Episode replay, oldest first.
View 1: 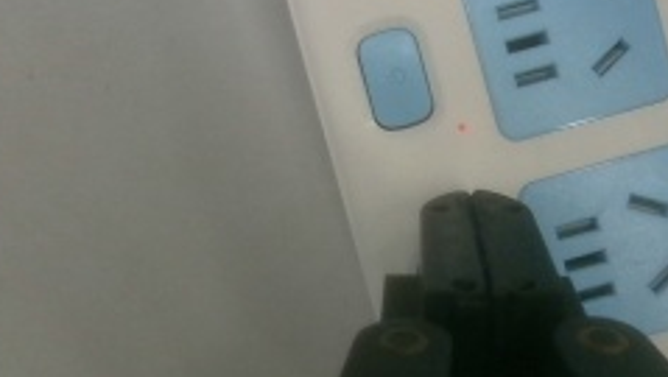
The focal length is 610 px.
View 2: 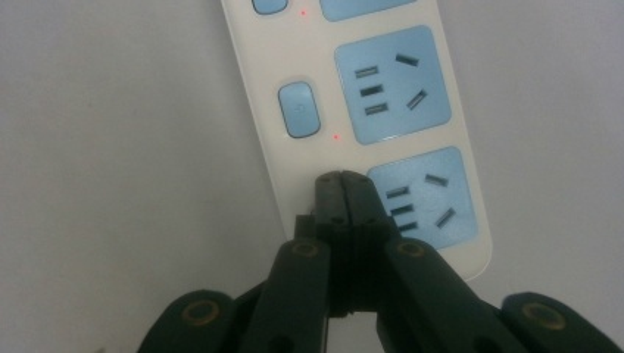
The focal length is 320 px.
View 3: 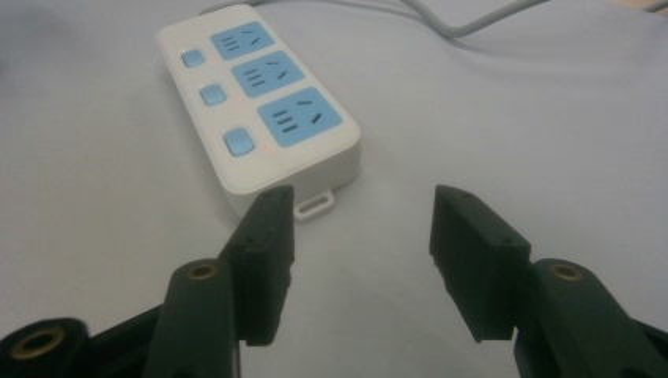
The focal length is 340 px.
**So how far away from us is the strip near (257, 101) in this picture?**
0.182 m

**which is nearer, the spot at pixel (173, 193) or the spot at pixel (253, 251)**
the spot at pixel (253, 251)

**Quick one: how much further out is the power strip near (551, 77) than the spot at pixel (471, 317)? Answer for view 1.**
0.034 m

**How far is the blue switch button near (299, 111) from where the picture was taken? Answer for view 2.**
0.106 m

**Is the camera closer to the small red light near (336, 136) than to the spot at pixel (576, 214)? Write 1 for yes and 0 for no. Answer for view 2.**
1

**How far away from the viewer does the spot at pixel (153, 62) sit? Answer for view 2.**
0.130 m

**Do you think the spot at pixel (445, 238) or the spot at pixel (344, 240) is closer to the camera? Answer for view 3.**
the spot at pixel (445, 238)

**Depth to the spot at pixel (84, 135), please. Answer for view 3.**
0.217 m

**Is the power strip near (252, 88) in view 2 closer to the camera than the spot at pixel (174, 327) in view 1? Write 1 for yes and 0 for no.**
1

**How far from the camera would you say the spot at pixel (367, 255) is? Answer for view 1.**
0.114 m

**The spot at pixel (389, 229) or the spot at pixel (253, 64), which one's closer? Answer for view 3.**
the spot at pixel (389, 229)

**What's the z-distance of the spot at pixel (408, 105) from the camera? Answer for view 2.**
0.108 m

